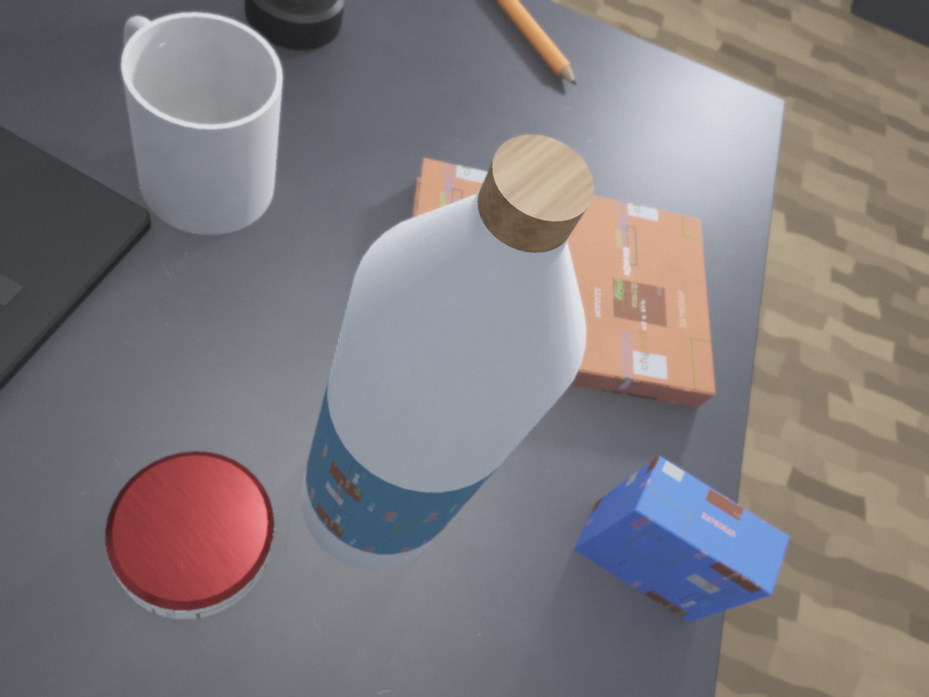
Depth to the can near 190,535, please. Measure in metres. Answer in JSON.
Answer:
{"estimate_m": 0.428}
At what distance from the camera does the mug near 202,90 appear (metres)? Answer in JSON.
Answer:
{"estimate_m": 0.548}
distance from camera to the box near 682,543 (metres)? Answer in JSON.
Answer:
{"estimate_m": 0.438}
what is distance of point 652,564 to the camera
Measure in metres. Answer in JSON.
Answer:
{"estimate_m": 0.475}
